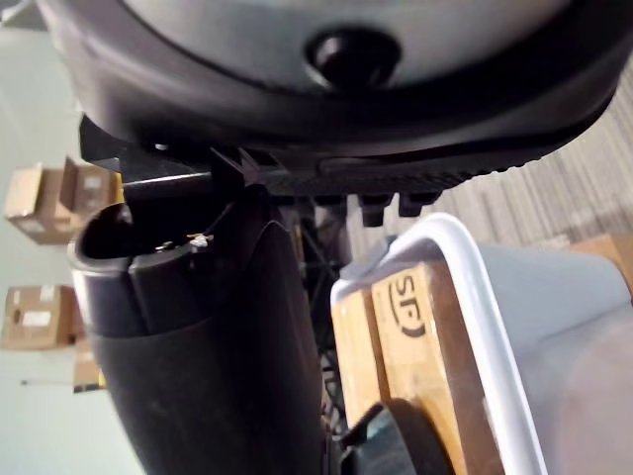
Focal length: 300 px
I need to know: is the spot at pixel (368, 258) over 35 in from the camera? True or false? False
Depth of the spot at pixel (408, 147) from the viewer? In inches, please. 2.4 in
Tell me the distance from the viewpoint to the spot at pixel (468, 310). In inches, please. 10.6 in
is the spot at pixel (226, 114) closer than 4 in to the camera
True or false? True
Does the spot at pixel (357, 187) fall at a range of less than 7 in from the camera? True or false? True
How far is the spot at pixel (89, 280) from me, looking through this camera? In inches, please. 2.0 in
